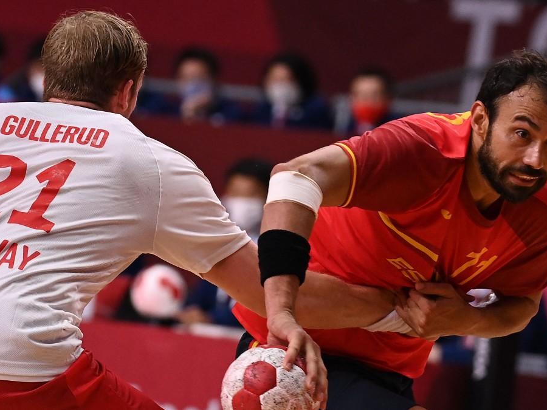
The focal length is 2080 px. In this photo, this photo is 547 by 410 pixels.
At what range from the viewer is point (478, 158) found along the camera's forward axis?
23.1 feet

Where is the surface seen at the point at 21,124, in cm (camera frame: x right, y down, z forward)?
(-74, -24, 612)

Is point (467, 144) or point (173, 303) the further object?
point (173, 303)

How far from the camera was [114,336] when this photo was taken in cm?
1275

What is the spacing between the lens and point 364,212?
7347 mm

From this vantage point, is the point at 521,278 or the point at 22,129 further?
the point at 521,278

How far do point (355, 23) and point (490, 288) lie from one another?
1744cm

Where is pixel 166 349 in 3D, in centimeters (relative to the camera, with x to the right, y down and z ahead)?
(-65, 88, 1260)

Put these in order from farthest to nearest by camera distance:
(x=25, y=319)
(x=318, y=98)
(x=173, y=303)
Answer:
(x=318, y=98)
(x=173, y=303)
(x=25, y=319)

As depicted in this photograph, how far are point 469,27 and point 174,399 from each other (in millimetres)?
12871

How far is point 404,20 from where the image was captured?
2486cm

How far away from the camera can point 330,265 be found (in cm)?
757

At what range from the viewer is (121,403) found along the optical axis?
602 cm

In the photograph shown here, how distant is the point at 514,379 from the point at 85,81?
7.25 m

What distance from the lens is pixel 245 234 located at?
6488 millimetres

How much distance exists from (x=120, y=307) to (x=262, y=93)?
528 cm

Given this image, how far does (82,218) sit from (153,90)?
1561 cm

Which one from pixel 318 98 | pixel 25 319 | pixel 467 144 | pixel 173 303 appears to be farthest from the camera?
pixel 318 98

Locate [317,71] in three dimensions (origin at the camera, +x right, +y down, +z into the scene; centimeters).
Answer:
(53, -162, 2518)

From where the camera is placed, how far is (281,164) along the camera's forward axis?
6411 millimetres

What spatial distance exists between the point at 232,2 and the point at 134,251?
19194 mm

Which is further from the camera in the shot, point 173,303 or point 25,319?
point 173,303

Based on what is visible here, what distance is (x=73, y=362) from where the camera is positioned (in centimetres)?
592
